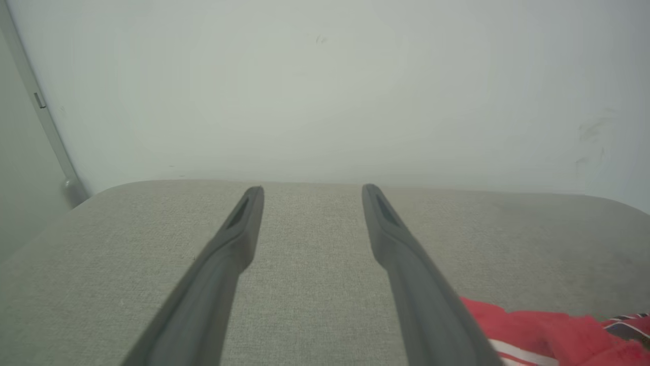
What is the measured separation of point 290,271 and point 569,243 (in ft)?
1.324

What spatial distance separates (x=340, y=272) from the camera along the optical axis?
0.280 m

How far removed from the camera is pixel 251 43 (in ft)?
1.724

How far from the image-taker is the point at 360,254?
307 mm

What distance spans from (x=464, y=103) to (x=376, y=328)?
1.823ft

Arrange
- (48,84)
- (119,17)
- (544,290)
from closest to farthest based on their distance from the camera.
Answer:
(544,290)
(119,17)
(48,84)

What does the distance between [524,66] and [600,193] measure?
51.5 cm

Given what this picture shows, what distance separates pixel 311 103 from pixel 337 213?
0.305 metres

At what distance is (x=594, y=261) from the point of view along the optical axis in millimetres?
315

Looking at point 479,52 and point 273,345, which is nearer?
point 273,345

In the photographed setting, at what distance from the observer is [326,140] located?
626mm

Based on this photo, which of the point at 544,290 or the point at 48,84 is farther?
the point at 48,84

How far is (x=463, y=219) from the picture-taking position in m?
0.386

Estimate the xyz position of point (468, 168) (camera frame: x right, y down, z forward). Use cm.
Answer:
(39.1, -1.4, 66.9)

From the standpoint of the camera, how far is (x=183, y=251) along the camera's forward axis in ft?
0.980

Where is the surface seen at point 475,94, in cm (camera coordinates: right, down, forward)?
(35.6, -18.5, 57.7)

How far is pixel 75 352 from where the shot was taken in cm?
19.2
